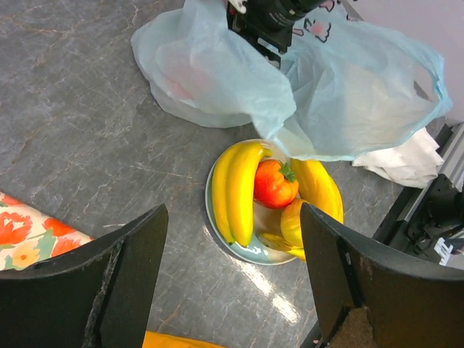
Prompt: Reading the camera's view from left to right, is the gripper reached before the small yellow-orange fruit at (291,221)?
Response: yes

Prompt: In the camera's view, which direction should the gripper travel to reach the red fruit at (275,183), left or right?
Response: right

